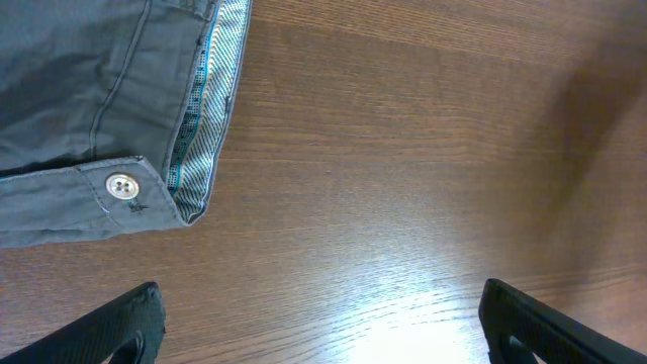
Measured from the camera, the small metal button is 0.16 m away.
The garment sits 0.18 m from the camera.
